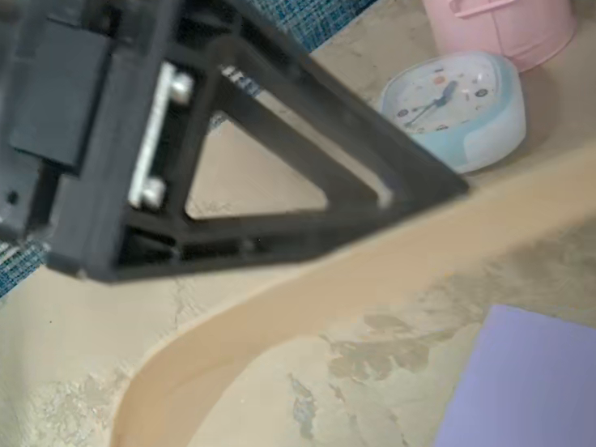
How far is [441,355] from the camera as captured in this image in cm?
37.3

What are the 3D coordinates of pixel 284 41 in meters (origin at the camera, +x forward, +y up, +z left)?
(0.116, 0.035, 0.003)

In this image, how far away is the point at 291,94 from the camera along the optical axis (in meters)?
0.125

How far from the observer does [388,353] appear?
384mm

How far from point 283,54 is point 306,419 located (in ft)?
0.960

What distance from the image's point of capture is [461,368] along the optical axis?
36.3 cm

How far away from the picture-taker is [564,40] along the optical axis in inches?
19.57

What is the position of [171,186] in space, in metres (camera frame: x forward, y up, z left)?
(0.111, 0.007, 0.026)

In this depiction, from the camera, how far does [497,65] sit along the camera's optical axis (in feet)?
1.492

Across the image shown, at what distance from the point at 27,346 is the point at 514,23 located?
48.9 cm

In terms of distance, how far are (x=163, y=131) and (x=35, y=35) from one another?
1.30 inches

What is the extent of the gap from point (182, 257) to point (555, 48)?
45.1 cm

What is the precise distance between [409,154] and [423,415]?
245 millimetres

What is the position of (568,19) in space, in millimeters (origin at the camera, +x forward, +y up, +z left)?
(494, 145, -188)

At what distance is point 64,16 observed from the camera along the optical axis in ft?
0.337

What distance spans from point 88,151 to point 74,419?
0.392m

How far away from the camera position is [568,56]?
0.494m

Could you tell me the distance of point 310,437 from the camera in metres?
0.363
